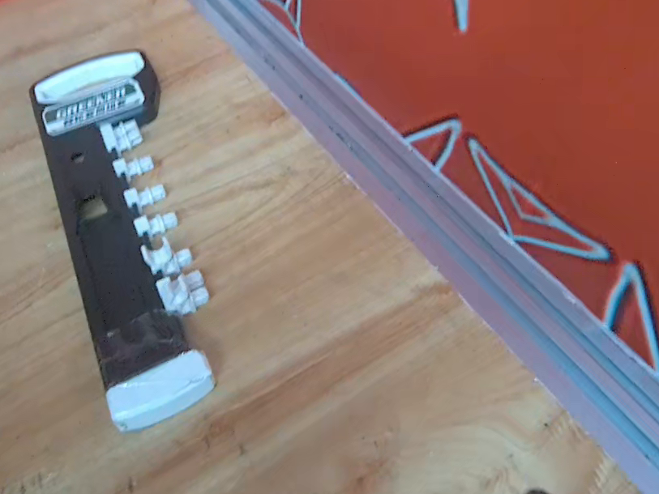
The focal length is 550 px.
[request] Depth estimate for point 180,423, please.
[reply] 10.4 inches, roughly.
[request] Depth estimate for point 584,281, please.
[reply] 14.2 inches, roughly.
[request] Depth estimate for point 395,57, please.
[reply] 16.3 inches, roughly.
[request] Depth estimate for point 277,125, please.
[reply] 15.3 inches, roughly.
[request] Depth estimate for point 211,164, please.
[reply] 14.3 inches, roughly.
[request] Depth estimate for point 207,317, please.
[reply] 11.7 inches, roughly.
